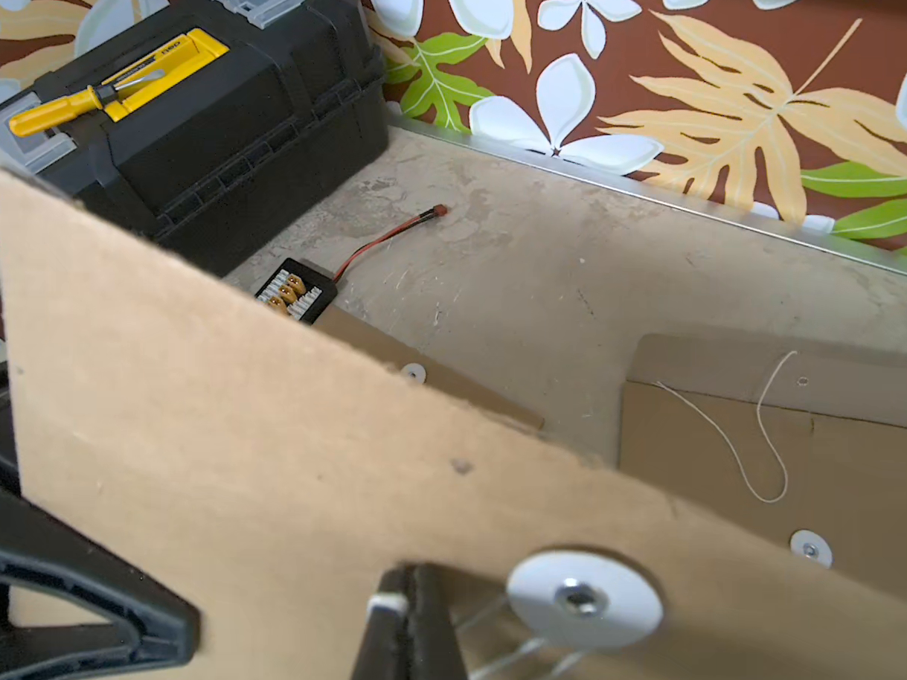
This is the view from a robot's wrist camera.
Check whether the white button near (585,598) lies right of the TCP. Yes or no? yes
